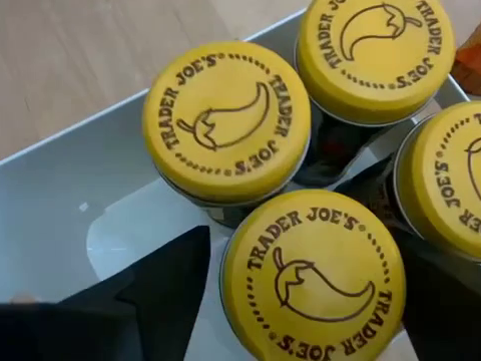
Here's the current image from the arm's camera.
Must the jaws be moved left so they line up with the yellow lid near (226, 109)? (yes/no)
yes

